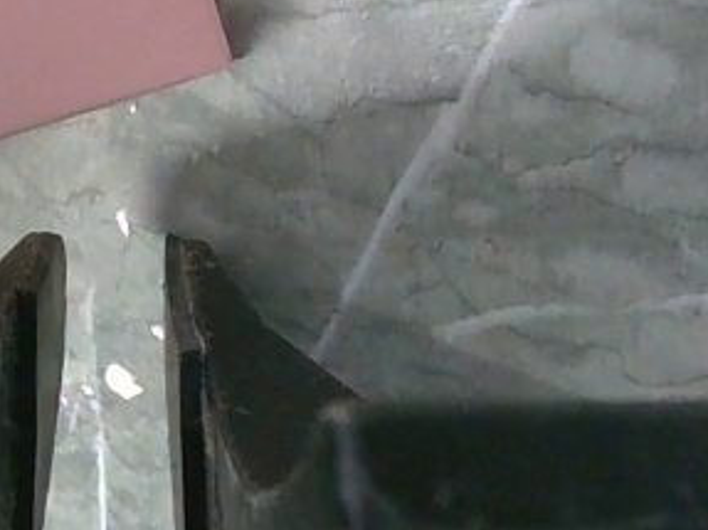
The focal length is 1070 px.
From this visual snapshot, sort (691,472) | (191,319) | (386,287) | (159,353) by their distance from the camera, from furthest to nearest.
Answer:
(159,353), (386,287), (191,319), (691,472)

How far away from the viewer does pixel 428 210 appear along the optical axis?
126 millimetres

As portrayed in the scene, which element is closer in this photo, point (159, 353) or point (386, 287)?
point (386, 287)

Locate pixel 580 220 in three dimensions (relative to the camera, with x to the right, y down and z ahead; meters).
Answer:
(0.022, -0.005, 0.115)

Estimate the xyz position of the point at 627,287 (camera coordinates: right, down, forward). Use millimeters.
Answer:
(27, 2, 115)

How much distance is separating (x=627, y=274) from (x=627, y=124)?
0.051ft

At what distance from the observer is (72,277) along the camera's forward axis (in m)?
0.17

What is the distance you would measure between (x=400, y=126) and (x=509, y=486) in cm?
9.2

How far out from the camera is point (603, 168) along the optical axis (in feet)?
0.37

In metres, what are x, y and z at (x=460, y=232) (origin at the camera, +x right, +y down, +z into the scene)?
(0.011, -0.004, 0.125)

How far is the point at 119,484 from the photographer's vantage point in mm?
183

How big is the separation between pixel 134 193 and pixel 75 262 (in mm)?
22

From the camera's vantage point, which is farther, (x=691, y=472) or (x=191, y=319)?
(x=191, y=319)

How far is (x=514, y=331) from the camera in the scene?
0.411 feet

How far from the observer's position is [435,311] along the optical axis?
0.13m

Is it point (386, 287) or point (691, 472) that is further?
point (386, 287)

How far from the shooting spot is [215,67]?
0.436 feet

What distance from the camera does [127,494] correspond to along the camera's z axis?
183mm

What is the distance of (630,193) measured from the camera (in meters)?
0.11

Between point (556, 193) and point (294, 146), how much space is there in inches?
1.34

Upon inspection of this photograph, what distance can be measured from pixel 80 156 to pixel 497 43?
2.92 inches

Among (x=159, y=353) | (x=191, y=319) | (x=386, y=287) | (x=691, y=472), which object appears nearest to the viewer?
(x=691, y=472)
